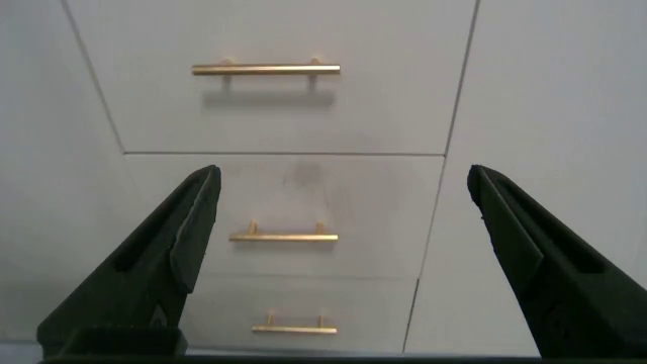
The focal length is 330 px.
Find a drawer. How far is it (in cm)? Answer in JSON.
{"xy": [376, 109], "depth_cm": 36.0}
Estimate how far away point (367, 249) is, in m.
0.492
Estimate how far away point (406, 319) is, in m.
0.604
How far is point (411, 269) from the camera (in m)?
0.518
